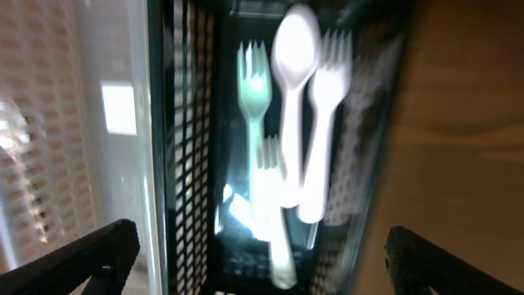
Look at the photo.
Up or down in image to aim the fingers at the fork at column 330, row 83	up
the spoon at column 295, row 50 relative offset (hand frame) (centimeters; count right and up and forward as positive)	2, 5, 13
fingers to the fork at column 330, row 83 forward along the tool axis (centimeters)	12
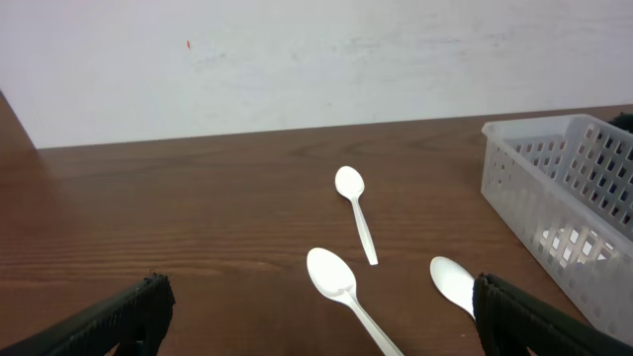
fingers to the basket at column 561, row 219 forward along the tool axis (centimeters)	15
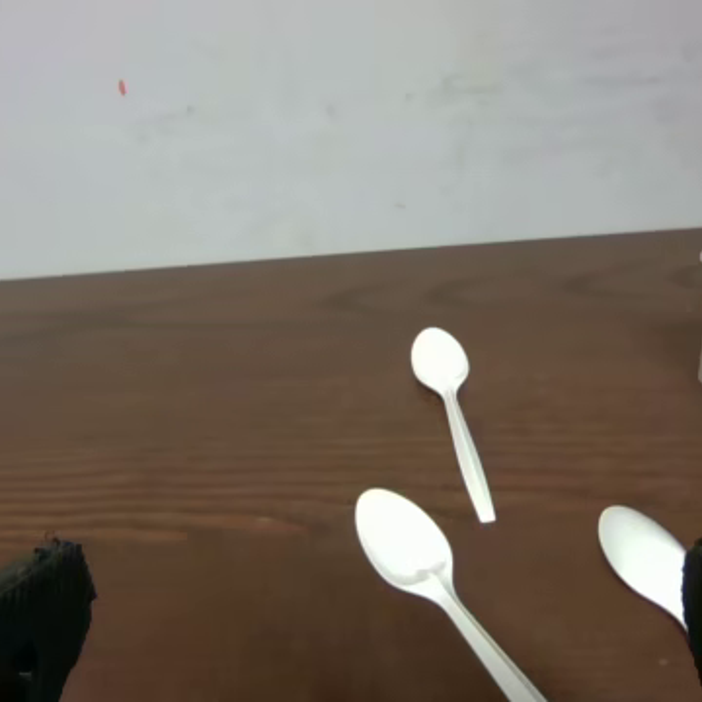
fingers to the white plastic spoon at column 644, row 554 forward along the tool axis (centimeters)	15
